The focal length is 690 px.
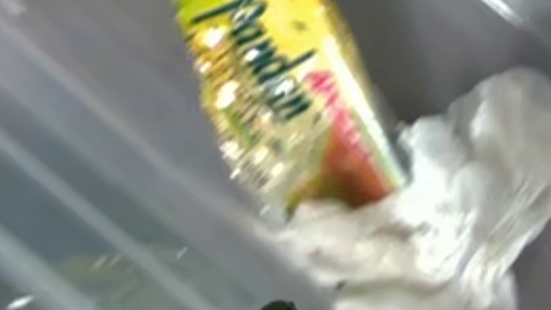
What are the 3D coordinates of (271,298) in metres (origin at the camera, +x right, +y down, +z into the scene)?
(0.000, 0.048, 0.243)

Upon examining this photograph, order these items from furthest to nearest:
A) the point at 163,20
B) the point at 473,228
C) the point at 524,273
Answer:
the point at 163,20, the point at 524,273, the point at 473,228

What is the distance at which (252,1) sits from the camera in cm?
21.0

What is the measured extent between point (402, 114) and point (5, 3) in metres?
0.143

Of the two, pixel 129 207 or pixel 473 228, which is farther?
pixel 129 207

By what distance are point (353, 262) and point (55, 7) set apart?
13.6cm

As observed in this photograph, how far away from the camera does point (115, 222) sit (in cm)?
25.3

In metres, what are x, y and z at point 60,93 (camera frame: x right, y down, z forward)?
(-0.072, -0.022, 0.256)

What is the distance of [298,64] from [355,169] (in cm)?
3.6

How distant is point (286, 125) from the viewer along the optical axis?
0.710ft

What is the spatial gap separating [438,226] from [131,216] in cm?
10.9

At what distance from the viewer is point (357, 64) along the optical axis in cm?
20.9

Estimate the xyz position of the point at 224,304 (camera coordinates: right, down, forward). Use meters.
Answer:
(-0.015, 0.050, 0.246)

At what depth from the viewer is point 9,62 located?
26.0 centimetres

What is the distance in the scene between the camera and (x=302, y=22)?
0.207 metres

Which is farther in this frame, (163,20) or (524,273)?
(163,20)

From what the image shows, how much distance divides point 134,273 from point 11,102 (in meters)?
0.073

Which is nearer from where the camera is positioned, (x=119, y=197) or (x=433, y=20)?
(x=433, y=20)

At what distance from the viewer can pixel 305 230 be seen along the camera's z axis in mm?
218

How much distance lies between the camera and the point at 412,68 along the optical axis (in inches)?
9.10

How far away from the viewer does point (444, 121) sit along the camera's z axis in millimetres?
200

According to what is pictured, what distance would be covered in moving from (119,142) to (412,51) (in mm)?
105

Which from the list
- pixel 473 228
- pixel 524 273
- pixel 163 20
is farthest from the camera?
pixel 163 20
